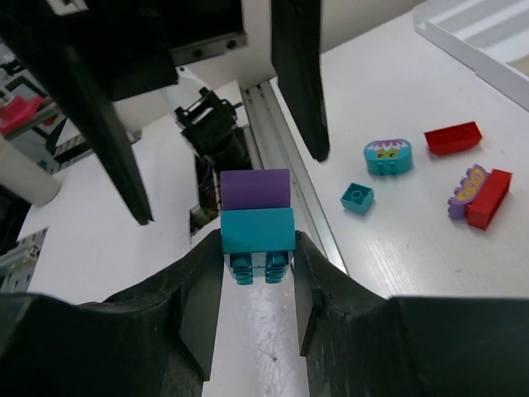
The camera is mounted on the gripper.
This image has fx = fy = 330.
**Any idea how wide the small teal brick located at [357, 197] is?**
About 3.9 cm.

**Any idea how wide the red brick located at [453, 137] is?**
About 3.6 cm.

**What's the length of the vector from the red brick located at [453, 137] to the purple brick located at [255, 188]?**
About 38.0 cm.

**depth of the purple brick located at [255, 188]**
About 14.7 cm.

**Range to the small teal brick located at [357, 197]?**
About 42.5 cm.

